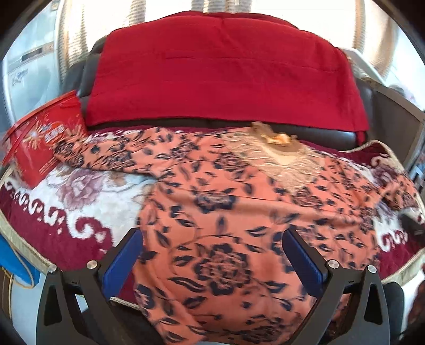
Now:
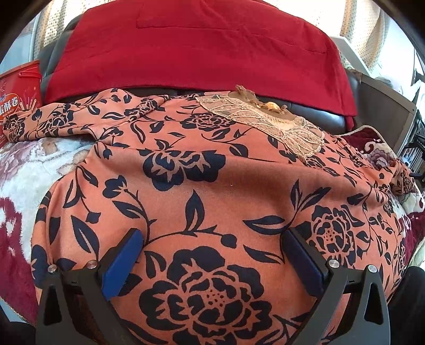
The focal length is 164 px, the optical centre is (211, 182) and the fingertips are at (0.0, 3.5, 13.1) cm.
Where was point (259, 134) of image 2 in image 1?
[263, 175]
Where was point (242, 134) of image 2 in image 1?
[252, 176]
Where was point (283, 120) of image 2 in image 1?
[288, 153]
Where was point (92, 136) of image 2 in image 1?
[152, 175]
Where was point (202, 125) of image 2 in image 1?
[226, 166]
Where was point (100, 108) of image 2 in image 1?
[151, 150]
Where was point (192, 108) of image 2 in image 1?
[219, 147]
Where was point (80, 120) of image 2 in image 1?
[137, 159]
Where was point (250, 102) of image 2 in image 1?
[264, 138]
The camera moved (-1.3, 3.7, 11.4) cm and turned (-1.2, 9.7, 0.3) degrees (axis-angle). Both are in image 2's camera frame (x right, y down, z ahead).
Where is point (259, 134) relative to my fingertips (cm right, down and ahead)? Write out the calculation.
In image 1: (263, 175)
Lens distortion: too large to triangulate
Depth by eye ≈ 18.1 cm
Right of the camera ≈ 5.7 cm
Down from the camera ≈ -5.7 cm
From the fingertips = (right, down, depth) - fingertips = (5.7, -5.7, 18.1) - (0.0, 3.5, 13.1) = (5.7, -9.2, 5.0) cm
Between the fingers? no
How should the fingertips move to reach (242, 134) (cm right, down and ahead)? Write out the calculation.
In image 1: (252, 176)
Lens distortion: small
Without the rotation = (252, 176) rotated by (1.2, -9.7, -0.3) degrees = (223, 173)
Parallax in y = 173 - 134 = 39 px
Pixels from centre = 173 - 182 = -9 px
Depth = (focal length · move down - pixels from centre · move ahead) / parallax = (164 · 3.7 - (-9) · 11.4) / 39 = (606.8 - (-102.6)) / 39 = 709.4 / 39 = 18.2 cm
Right of the camera ≈ 3.6 cm
Down from the camera ≈ -5.5 cm
From the fingertips = (right, down, depth) - fingertips = (3.6, -5.5, 18.2) - (0.0, 3.5, 13.1) = (3.6, -9.0, 5.1) cm
Between the fingers? no
